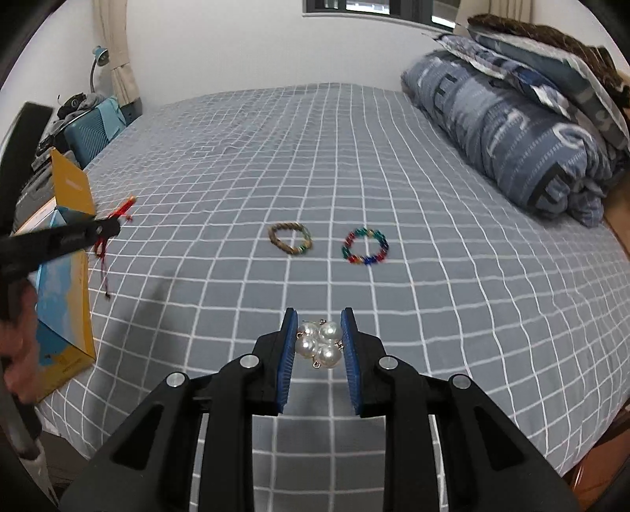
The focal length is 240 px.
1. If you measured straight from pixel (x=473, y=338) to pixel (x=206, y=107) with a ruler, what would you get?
116.9 centimeters
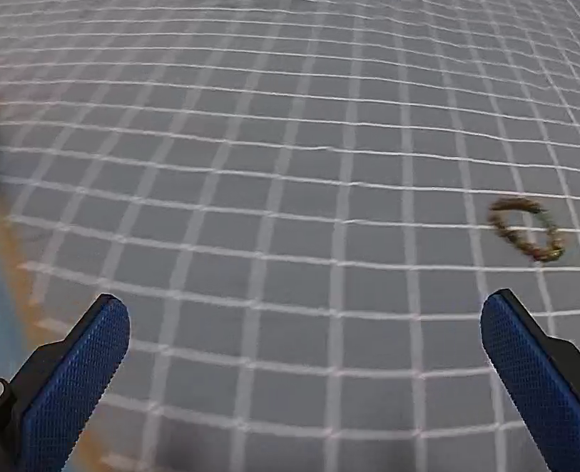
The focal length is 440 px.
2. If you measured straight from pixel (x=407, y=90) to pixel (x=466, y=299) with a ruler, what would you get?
23.2 centimeters
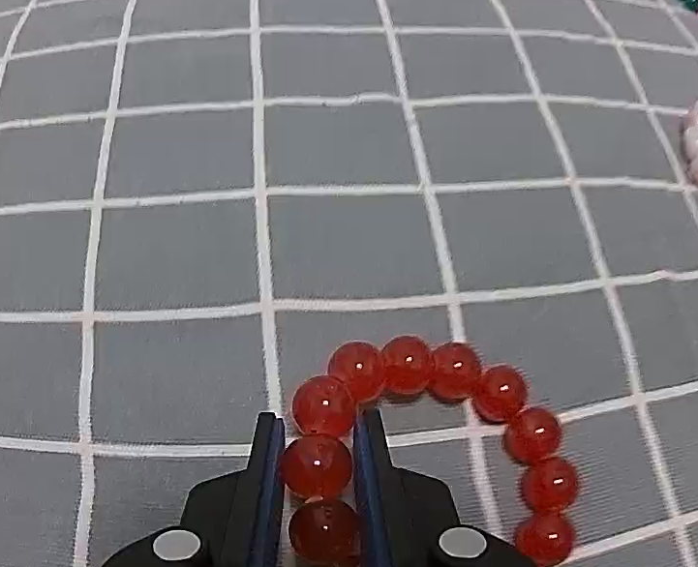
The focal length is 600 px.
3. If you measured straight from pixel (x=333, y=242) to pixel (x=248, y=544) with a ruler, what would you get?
10.0 centimeters
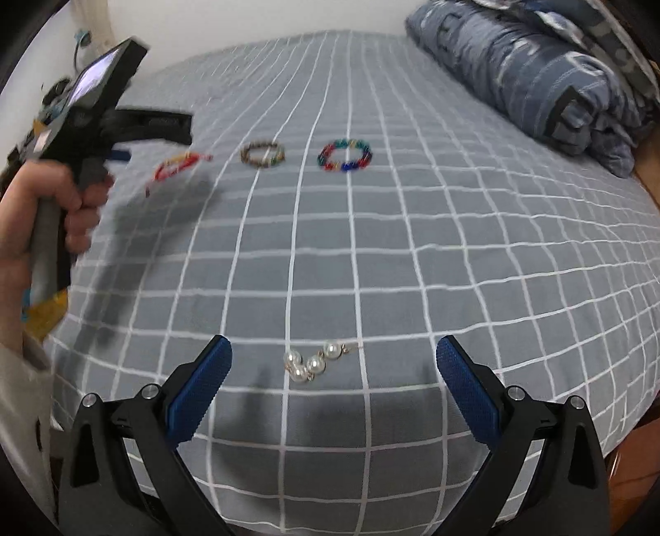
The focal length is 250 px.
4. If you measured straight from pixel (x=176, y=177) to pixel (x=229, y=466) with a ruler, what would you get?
32.5 centimeters
